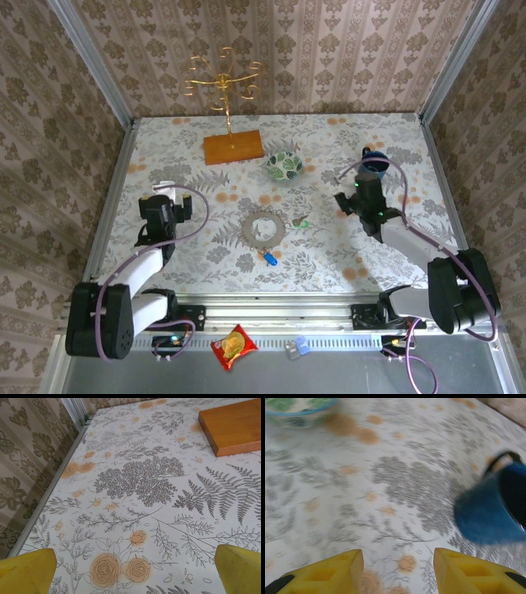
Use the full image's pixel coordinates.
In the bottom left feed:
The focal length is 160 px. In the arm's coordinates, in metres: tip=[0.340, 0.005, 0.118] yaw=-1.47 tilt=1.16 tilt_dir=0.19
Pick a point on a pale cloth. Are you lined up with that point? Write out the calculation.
Pale cloth: pixel (138, 480)
Spot straight below the gripper: (155, 587)
Gap right in the image ≈ -0.012 m
Gap up in the image ≈ 0.159 m
Image right, in the arm's axes = (cos(yaw), sin(yaw)) = (cos(-1.47), sin(-1.47)) = (0.101, -0.995)
Image up, in the arm's axes = (-sin(yaw), cos(yaw)) = (0.995, 0.101)
Move = gap right × image right + gap up × image up = -0.012 × (0.101, -0.995) + 0.159 × (0.995, 0.101) = (0.157, 0.028) m
Goal = tip + move = (0.340, 0.005) + (0.157, 0.028) = (0.497, 0.033) m
Distance to move = √(0.157² + 0.028²) = 0.159 m
Lined up (within 0.02 m)? 0.159 ≥ 0.02, so no
